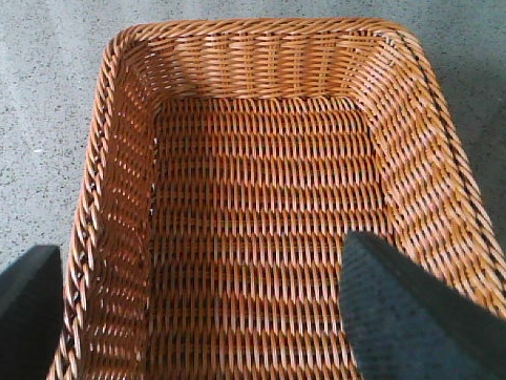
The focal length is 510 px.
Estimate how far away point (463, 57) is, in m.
0.48
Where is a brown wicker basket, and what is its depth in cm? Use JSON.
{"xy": [121, 121], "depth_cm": 37.3}
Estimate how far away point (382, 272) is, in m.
0.10
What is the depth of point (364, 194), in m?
0.38
